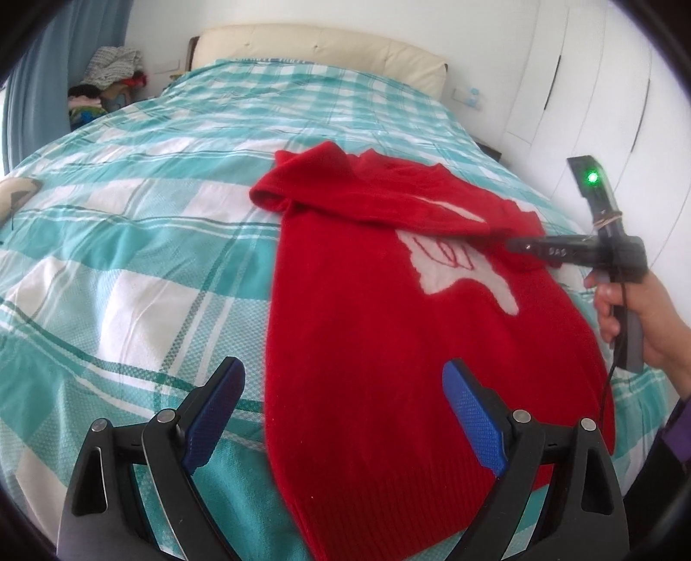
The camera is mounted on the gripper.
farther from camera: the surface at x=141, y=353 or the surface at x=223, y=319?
the surface at x=223, y=319
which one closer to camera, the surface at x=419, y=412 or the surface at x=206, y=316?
the surface at x=419, y=412
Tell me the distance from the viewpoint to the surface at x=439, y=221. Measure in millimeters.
~293 mm
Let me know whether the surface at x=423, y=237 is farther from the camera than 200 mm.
yes
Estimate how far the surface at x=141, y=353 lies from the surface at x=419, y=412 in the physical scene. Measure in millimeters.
~168 mm
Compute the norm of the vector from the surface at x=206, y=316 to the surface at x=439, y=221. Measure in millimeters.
~262 mm
